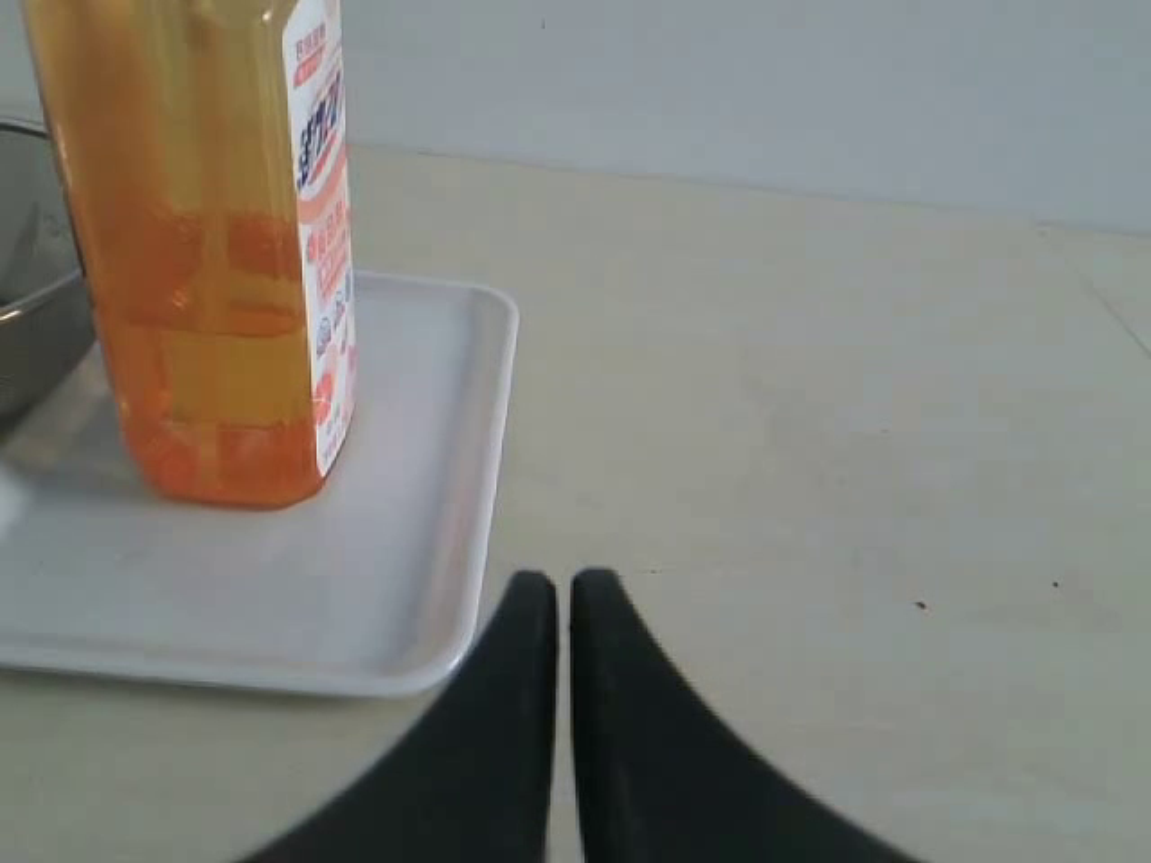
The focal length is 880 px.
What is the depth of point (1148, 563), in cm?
38.4
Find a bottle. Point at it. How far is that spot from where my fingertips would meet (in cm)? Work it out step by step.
Where the fingertips would meet: at (568, 629), depth ≈ 12.0 cm
Bottle: at (193, 112), depth ≈ 25.9 cm
Ahead = object depth − fingertip depth = 25.9 − 12.0 = 13.9 cm
Right of the fingertips ≈ -10.9 cm
Down from the fingertips ≈ -11.4 cm
Total distance = √(ahead² + right² + down²) = √(13.9² + (-10.9)² + (-11.4)²) = 21.0 cm
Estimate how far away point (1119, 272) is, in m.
0.62
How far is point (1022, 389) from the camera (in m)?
0.49
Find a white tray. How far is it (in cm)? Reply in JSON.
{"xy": [337, 594], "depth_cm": 32.9}
